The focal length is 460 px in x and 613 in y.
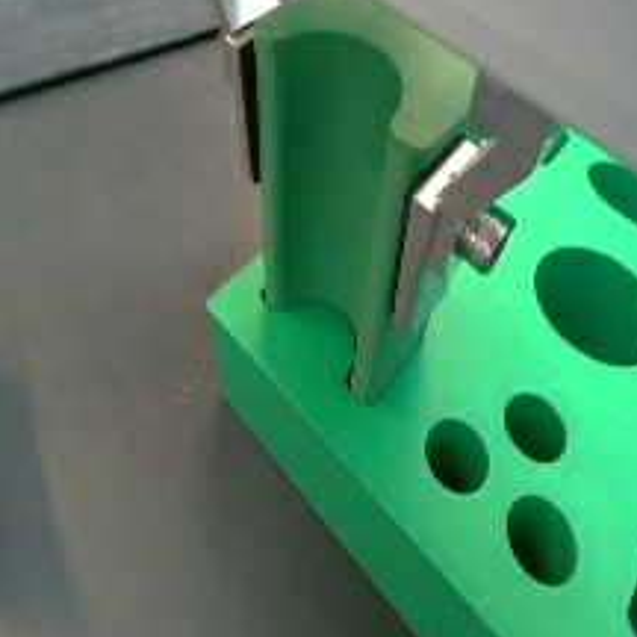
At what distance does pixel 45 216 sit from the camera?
28.5cm

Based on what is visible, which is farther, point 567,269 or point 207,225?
point 207,225

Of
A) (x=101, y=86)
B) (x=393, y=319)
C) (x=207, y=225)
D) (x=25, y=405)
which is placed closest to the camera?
(x=393, y=319)

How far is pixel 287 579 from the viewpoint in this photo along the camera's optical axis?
183 millimetres

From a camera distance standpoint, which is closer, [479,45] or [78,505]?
[479,45]

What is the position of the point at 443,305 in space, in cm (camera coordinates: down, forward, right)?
(-0.4, 19.2, 5.2)

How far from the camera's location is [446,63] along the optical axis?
125 millimetres

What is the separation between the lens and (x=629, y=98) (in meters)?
0.061

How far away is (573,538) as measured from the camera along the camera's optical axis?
145mm

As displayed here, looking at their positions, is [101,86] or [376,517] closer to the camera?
[376,517]

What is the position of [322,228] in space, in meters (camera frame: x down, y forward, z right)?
(-0.026, 0.174, 0.002)

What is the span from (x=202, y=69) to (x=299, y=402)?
0.297 m

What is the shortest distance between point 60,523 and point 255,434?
85 mm

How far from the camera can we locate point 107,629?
0.172 metres

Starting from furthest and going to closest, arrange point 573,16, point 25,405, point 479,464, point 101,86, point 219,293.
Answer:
point 101,86 > point 25,405 > point 219,293 > point 479,464 > point 573,16

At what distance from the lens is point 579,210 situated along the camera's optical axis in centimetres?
22.7

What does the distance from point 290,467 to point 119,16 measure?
0.334m

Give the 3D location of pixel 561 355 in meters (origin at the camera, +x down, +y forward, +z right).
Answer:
(0.011, 0.181, 0.096)

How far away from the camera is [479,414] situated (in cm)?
16.6

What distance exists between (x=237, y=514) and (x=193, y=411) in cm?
4.6

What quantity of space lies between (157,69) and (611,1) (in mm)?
387

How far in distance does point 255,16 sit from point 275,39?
0.019m

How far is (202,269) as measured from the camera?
0.876ft
